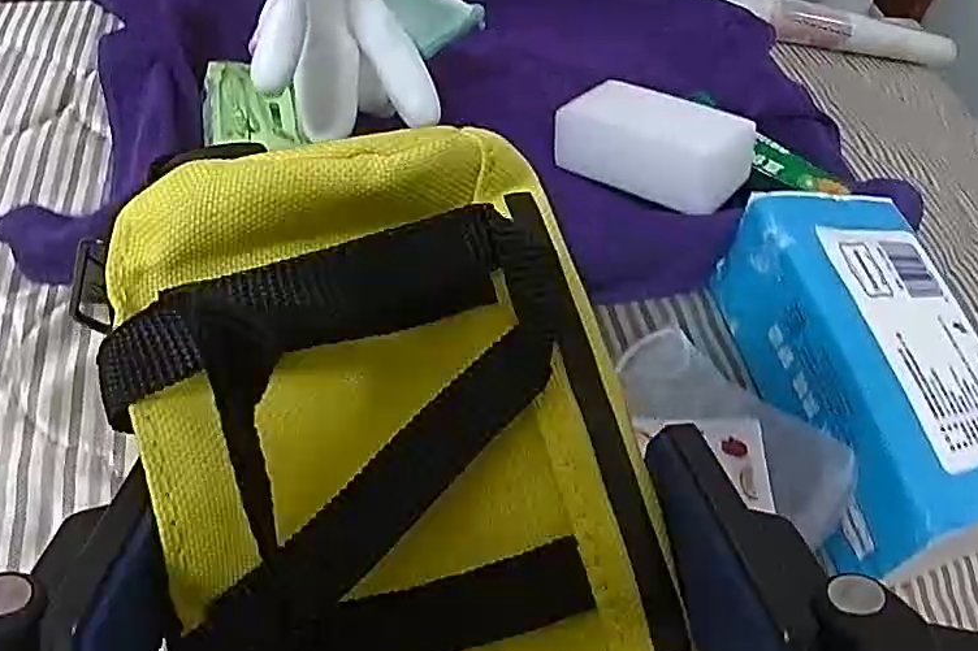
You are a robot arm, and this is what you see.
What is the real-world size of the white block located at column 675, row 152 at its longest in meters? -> 0.092 meters
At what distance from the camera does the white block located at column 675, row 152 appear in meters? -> 0.328 meters
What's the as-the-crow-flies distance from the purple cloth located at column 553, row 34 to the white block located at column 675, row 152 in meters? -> 0.153 meters
